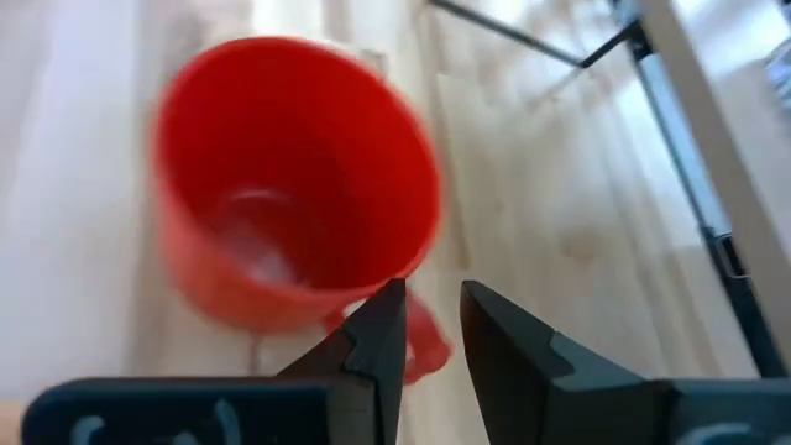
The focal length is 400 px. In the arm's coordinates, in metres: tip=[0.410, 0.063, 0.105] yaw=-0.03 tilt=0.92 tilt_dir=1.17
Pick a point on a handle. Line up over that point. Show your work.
Handle: at (424, 350)
Where the gripper would land: (331, 355)
Gap right in the picture: about 0.007 m
Gap up in the picture: about -0.010 m
Picture right, in the arm's axes = (cos(yaw), sin(yaw)) = (cos(-0.03), sin(-0.03)) = (1.000, -0.030)
Picture up, in the arm's axes = (-sin(yaw), cos(yaw)) = (0.030, 1.000)
Move = gap right * picture right + gap up * picture up = 0.007 * (1.000, -0.030) + (-0.010) * (0.030, 1.000) = (0.007, -0.010) m
New position = tip + move = (0.410, 0.063) + (0.007, -0.010) = (0.417, 0.053) m
Length of the move = sqrt(0.007^2 + (-0.010)^2) = 0.012 m
Lined up before the move (within 0.02 m)? 0.012 < 0.02, so yes
